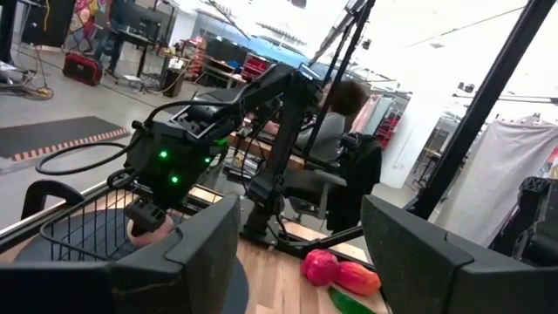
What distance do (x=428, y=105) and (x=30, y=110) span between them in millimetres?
5783

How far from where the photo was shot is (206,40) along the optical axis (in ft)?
17.66

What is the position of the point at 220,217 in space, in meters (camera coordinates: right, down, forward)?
(-0.018, 0.017, 0.082)

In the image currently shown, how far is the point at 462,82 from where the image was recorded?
4925 millimetres

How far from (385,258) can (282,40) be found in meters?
5.77

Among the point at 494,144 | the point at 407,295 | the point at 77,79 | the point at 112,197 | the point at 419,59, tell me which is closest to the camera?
the point at 407,295

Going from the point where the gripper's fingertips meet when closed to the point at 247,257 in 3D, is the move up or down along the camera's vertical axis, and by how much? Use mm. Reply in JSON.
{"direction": "down", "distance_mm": 210}

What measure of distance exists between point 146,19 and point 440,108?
554.8 cm

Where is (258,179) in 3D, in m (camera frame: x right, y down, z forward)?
(-0.056, 0.050, 0.711)

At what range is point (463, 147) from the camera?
25.09 inches

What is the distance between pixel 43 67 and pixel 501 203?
20.577 ft

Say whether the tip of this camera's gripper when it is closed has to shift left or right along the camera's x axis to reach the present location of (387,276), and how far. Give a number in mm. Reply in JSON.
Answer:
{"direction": "right", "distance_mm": 23}

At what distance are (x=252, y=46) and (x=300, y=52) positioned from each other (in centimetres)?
94.1

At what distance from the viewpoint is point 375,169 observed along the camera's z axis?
1943 mm

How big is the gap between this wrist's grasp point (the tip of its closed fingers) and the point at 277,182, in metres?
0.59

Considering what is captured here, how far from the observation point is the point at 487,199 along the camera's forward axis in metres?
2.69

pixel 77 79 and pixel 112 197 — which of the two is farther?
pixel 77 79

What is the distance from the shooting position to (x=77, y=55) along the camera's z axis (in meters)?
4.57

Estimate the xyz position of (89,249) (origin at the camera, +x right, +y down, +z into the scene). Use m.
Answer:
(-0.344, 0.161, 0.502)

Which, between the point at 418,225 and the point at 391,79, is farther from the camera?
the point at 391,79

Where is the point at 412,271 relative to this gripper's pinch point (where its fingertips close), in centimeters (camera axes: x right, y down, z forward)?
(2.4, 1.0, -3.7)

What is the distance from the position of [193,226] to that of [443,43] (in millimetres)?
6046

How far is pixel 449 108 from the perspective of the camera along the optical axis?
5.03 meters

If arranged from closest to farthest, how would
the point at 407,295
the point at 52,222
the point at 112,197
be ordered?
the point at 407,295 < the point at 52,222 < the point at 112,197

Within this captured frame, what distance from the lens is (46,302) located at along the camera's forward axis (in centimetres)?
3.5

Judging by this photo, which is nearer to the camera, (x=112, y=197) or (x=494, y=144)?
(x=112, y=197)

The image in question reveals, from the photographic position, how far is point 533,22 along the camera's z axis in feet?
1.81
